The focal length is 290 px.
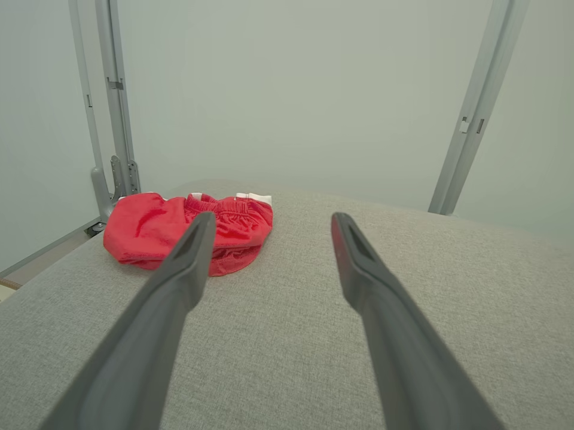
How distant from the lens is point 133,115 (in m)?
0.937

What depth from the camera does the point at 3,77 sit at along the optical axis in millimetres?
571

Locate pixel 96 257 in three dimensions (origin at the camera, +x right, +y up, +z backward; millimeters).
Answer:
(-238, -53, -346)

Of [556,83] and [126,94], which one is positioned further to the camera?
[126,94]

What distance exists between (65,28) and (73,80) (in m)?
0.129

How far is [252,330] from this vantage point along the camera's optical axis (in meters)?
0.273

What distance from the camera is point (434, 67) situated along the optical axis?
69.3 centimetres

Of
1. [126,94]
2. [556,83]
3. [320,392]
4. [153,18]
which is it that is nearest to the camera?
[320,392]

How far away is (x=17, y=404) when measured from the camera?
204 millimetres

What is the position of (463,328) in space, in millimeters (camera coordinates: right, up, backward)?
(170, -110, -293)

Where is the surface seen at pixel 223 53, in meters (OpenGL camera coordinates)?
(-0.177, 0.452, -0.784)

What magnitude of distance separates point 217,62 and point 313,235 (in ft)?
2.120

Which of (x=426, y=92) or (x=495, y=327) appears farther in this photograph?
(x=426, y=92)

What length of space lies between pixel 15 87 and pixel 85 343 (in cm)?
70.7

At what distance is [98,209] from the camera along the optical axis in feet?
3.107

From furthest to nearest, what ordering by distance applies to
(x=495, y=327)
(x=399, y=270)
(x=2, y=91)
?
(x=2, y=91), (x=399, y=270), (x=495, y=327)

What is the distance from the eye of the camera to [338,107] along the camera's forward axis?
78.1cm

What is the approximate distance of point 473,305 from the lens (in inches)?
12.68

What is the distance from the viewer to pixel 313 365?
25.2 centimetres

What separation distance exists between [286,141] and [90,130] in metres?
0.604

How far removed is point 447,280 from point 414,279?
0.040 metres

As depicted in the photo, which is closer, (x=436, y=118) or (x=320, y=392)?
(x=320, y=392)

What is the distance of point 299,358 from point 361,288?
0.196 m
